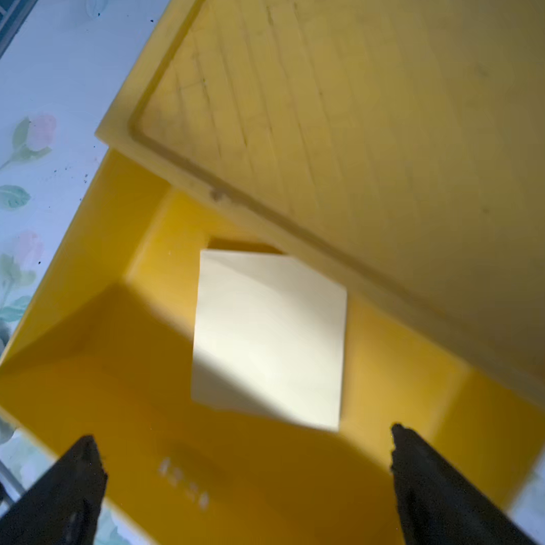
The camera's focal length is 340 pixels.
(1) How far does the TCP still need to travel forward to reach the level of the yellow plastic drawer at pixel [432, 104]?
Solution: I'd say 5.9 cm.
(2) Where's the yellow plastic drawer at pixel [432, 104] relative to the claw, left or right?
Solution: Hmm, right.
(3) What's the vertical misalignment between the gripper heading and the yellow plastic drawer at pixel [432, 104], seen in the wrist cam?
Solution: Shift 7.7 cm up to line up.
